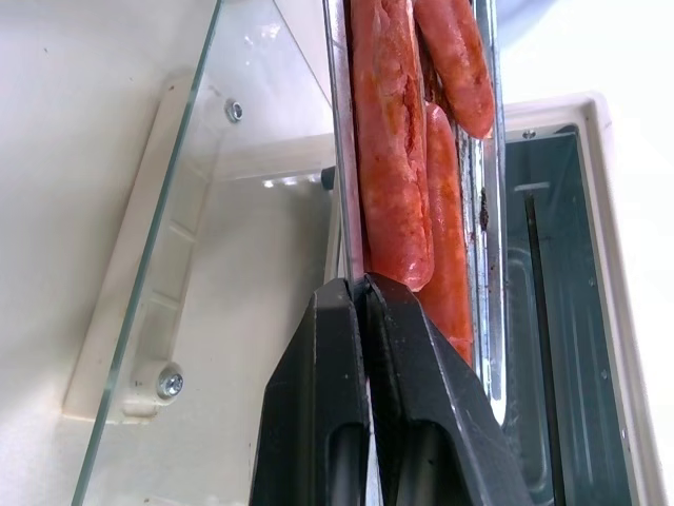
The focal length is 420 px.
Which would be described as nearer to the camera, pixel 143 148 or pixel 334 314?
pixel 334 314

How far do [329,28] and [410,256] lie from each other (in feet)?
0.194

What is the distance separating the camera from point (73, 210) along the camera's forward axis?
16.3 cm

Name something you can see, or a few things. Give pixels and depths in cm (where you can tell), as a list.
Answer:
- sausages (390,158): 9.9 cm
- bar handle (137,307)

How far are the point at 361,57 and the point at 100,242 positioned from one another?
0.132 m

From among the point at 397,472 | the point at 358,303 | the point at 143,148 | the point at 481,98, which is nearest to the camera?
the point at 397,472

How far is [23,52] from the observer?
0.152 metres

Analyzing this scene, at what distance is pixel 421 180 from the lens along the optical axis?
4.15 inches

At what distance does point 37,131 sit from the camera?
154mm

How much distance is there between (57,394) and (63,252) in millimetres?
52

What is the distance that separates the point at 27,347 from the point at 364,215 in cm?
12.7

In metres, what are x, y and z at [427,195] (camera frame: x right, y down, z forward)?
(0.024, -0.014, 0.106)

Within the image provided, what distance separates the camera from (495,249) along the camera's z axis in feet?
0.532

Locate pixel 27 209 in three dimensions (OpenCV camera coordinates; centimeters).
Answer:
(-10.9, -1.5, 14.8)

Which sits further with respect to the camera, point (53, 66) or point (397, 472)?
point (53, 66)

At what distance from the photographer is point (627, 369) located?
19.0 centimetres

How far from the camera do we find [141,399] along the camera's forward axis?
176 millimetres

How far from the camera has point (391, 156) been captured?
0.099m
